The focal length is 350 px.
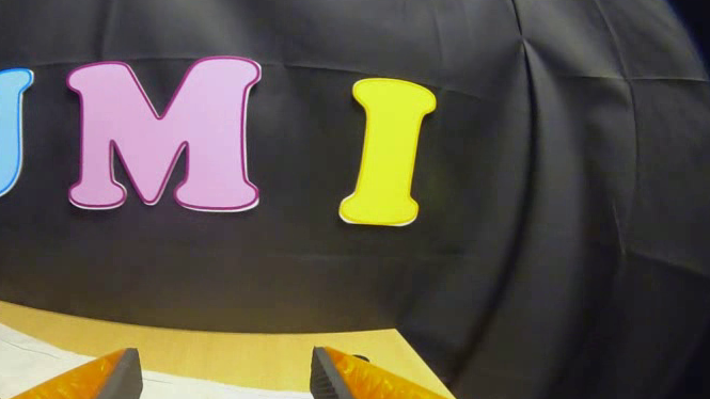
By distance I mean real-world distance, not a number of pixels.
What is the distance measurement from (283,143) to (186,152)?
0.167m

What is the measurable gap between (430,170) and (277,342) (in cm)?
50.0

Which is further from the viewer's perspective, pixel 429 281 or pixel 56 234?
pixel 429 281

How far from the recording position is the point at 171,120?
0.491 meters

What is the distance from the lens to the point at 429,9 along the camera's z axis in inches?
24.71

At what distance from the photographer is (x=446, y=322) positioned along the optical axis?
767 millimetres

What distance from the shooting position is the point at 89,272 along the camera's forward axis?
1.632 feet

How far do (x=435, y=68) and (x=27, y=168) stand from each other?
0.837m

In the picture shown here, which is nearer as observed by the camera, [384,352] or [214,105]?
[214,105]

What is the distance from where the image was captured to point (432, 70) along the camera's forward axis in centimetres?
64.1

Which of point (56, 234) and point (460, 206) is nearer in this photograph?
point (56, 234)

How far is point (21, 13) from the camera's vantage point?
332 millimetres

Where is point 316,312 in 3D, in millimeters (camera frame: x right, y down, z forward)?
(-67, 263, 675)

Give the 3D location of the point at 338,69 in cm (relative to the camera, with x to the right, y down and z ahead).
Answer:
(-1.3, -26.0, 57.7)

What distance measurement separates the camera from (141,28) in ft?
1.464

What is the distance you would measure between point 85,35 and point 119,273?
0.536 metres

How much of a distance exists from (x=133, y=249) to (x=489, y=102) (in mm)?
805

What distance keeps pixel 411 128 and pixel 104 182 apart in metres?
0.573

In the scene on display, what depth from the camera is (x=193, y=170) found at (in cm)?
51.9

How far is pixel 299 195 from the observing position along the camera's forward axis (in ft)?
1.952

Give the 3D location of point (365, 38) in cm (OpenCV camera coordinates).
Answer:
(4.5, -33.6, 58.6)
